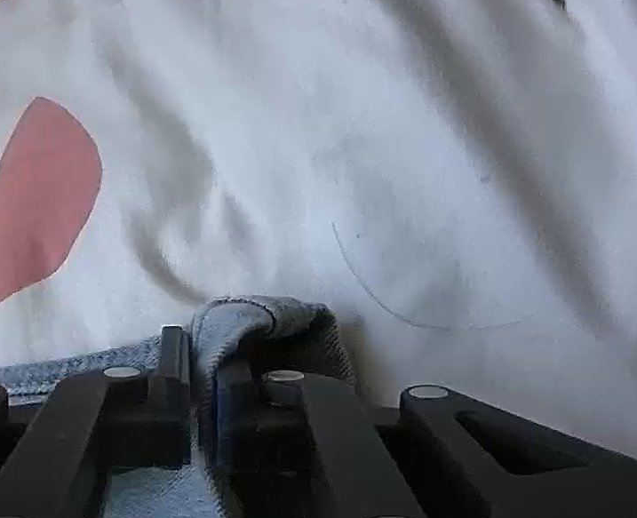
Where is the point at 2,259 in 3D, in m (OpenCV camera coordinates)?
(-0.101, 0.002, 0.195)

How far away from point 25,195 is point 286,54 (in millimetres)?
96

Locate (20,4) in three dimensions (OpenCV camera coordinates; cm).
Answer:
(-11.6, -10.0, 22.7)

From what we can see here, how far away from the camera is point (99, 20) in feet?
0.69

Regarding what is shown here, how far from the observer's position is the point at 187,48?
19.4 centimetres

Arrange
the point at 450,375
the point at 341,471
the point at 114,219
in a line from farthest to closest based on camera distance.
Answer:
1. the point at 114,219
2. the point at 450,375
3. the point at 341,471

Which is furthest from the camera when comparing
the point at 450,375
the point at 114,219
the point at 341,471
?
the point at 114,219

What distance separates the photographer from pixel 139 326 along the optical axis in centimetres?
17.5

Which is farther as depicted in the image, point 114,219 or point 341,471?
point 114,219

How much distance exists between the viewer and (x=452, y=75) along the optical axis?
16.7cm

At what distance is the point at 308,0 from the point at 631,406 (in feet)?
0.46

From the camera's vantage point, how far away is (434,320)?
0.15 meters

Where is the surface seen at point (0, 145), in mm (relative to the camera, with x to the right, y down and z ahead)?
(-110, -39, 209)

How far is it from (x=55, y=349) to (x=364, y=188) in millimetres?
99

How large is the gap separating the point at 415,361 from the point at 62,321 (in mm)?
101

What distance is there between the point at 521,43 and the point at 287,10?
0.07 meters

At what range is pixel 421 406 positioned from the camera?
9.0 cm

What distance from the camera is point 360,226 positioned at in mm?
165

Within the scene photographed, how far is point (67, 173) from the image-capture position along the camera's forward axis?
0.20 meters

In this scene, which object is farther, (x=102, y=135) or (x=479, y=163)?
(x=102, y=135)

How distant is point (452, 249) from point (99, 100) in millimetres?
122

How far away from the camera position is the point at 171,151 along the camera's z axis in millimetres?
187

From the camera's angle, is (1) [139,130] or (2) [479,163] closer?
(2) [479,163]
